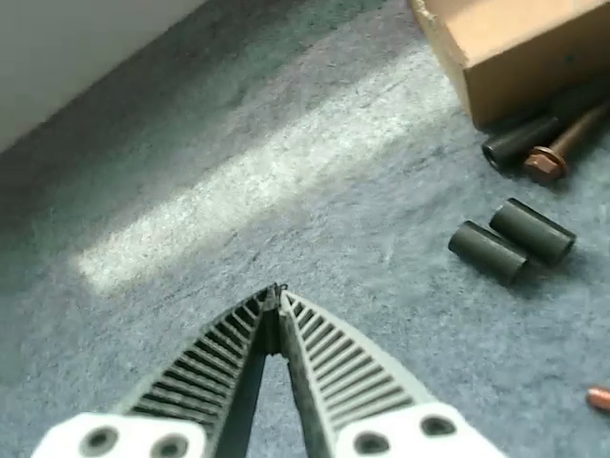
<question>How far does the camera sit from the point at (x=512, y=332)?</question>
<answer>20.0 cm.</answer>
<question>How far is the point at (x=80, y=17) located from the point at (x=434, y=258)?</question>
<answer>41.0 cm.</answer>
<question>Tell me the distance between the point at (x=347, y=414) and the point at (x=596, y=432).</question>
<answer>15.1 cm.</answer>
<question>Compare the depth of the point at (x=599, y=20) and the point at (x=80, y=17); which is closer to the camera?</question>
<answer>The point at (x=599, y=20).</answer>
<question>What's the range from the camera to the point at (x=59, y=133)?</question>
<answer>46.6 cm.</answer>
